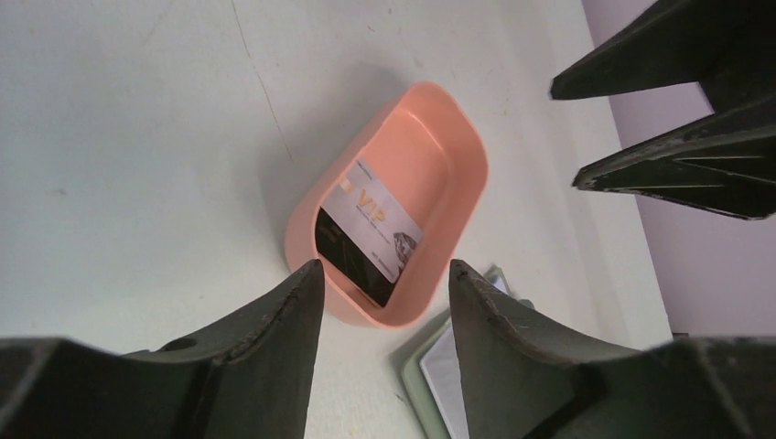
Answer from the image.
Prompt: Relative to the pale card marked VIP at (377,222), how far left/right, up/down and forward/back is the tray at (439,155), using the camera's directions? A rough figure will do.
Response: 5 cm right, 6 cm up, 6 cm forward

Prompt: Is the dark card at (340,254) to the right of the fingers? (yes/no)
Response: no

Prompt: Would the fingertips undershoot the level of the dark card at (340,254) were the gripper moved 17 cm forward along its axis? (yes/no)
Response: no

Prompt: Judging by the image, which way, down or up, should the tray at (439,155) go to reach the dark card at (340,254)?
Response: down

